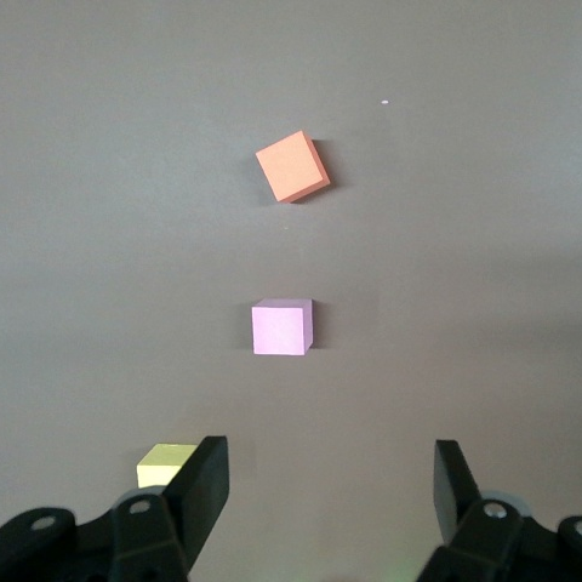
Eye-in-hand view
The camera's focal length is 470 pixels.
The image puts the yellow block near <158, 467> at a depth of 0.624 meters.
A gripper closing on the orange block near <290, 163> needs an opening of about 0.063 meters.
